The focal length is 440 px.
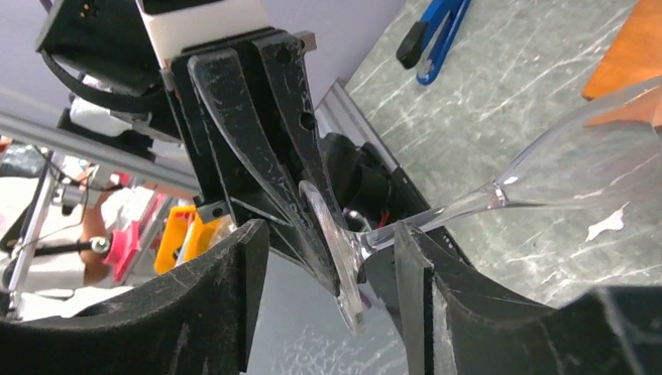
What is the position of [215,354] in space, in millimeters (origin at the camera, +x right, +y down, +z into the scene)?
(-25, 36, 95)

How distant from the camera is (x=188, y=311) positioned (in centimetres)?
8.0

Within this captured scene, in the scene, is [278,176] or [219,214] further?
[219,214]

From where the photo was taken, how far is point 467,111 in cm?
54.1

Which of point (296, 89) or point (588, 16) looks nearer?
point (296, 89)

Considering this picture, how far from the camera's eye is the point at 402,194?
58.1 cm

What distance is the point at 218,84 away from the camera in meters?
0.196

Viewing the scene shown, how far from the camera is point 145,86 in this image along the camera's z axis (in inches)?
10.56

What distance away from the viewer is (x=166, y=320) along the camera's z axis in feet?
0.235

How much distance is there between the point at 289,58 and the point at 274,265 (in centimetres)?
60.4

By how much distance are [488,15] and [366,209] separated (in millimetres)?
302

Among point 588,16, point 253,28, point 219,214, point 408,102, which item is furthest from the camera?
point 408,102

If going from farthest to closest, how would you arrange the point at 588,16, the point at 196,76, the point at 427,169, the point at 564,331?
the point at 427,169 > the point at 588,16 > the point at 196,76 > the point at 564,331

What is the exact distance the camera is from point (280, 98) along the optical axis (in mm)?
208

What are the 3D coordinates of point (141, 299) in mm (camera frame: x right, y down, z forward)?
(-35, 21, 83)

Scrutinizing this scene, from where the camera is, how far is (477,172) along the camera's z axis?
0.501 metres

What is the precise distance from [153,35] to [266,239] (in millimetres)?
116

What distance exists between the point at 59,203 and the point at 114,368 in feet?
3.586

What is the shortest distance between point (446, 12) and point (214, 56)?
485mm

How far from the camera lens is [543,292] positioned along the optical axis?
1.311ft

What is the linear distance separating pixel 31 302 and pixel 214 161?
2.960 meters

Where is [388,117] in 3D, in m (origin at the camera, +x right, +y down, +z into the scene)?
(0.087, -0.107, 0.664)

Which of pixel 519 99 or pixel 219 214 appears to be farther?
pixel 519 99
